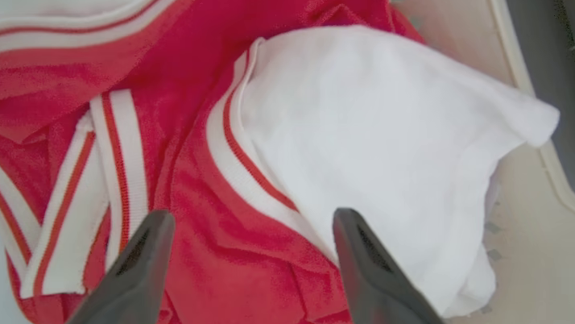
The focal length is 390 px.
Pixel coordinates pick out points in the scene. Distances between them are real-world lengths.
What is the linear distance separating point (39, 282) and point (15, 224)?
0.086ft

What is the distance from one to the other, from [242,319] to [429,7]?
135 mm

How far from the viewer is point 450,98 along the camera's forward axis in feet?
0.422

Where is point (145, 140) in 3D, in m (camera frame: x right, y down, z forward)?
(-0.052, -0.008, 0.140)

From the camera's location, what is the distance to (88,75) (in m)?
0.126

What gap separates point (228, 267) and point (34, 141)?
0.298ft

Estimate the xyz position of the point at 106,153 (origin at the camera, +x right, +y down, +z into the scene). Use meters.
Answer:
(-0.065, -0.003, 0.136)

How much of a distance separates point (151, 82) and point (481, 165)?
117 mm

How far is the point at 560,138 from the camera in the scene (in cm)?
14.9

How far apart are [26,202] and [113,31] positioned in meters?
0.082

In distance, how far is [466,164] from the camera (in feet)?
0.442

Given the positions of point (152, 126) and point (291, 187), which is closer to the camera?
point (291, 187)

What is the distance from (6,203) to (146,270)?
106 millimetres

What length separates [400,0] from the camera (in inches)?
6.15

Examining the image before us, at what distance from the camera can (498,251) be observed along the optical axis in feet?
0.596

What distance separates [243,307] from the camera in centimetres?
14.5

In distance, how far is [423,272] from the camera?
13.2 centimetres

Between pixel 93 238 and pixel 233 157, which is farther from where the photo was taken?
pixel 93 238

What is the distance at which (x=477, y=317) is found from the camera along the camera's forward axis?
0.608 ft

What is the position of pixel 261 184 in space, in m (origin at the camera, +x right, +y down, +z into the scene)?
(-0.008, 0.007, 0.123)

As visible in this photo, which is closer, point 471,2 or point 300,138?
point 300,138
